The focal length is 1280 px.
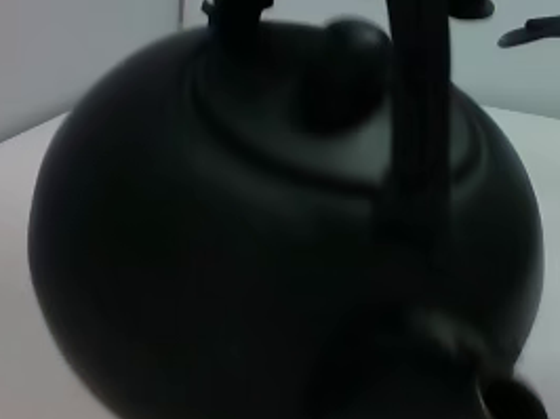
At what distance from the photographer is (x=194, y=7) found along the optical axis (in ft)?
2.948

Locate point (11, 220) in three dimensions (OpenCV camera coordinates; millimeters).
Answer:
(-127, 4, 633)

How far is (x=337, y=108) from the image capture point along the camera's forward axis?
0.915 feet

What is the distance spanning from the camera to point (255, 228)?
267 mm

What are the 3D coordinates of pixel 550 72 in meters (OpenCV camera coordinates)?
(0.177, -0.089, 0.824)

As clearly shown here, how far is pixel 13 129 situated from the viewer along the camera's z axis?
2.436 feet

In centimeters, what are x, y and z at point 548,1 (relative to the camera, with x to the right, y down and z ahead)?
(17.2, -13.4, 80.6)

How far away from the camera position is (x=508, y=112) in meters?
0.832

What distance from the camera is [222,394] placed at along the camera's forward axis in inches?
10.60

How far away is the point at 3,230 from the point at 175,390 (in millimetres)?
366

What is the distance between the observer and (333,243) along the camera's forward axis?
26.5 cm

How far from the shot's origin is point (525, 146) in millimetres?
770

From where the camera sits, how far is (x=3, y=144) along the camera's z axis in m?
0.727

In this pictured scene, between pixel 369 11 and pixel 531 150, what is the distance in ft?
0.541
